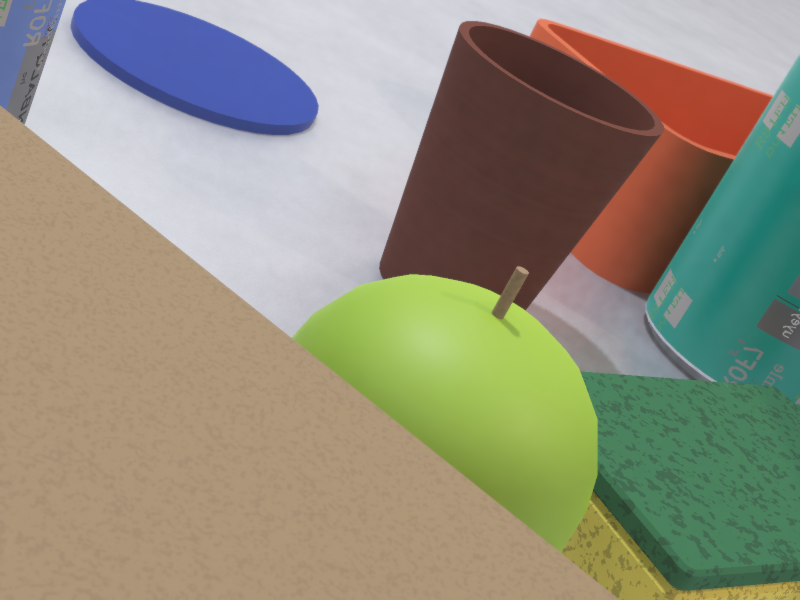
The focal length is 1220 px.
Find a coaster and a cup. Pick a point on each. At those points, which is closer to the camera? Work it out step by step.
Coaster: pixel (194, 66), depth ≈ 43.9 cm
Cup: pixel (513, 162), depth ≈ 32.7 cm
Compare the depths: 32.7 < 43.9
Answer: cup
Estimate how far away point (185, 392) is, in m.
0.17
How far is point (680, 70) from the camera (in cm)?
55.0
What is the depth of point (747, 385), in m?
0.34
